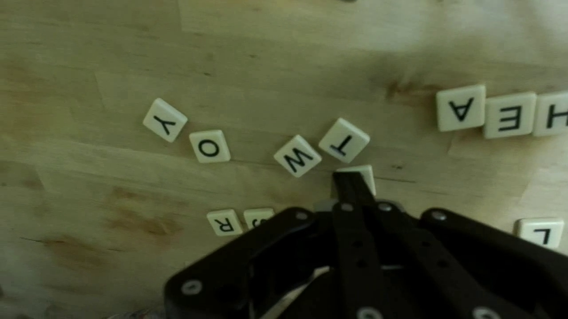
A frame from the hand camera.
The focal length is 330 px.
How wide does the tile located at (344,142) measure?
2cm
